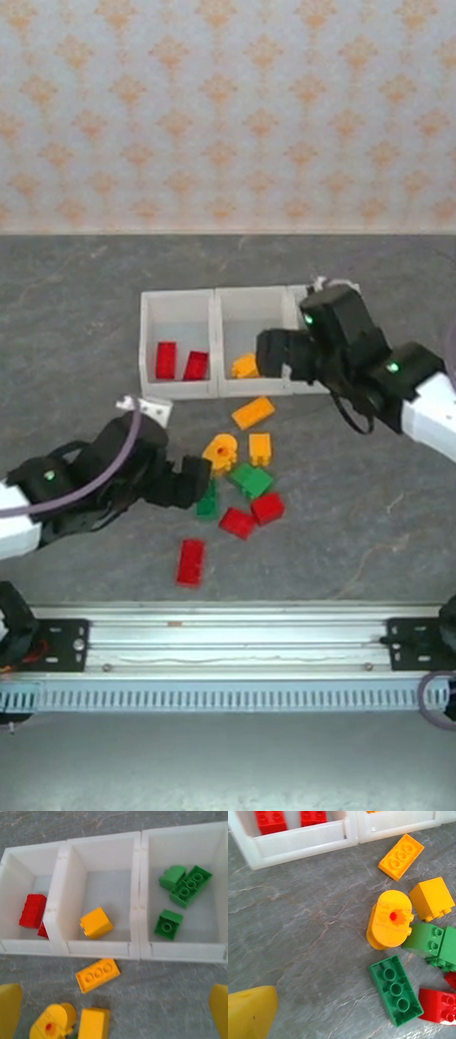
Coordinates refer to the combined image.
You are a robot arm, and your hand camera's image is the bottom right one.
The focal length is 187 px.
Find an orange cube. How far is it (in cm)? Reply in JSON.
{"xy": [431, 898], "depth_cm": 21.0}
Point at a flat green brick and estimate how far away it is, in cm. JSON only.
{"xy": [396, 989], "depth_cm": 19.1}
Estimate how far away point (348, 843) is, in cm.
21.5
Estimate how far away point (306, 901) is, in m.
0.218
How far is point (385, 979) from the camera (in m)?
0.188
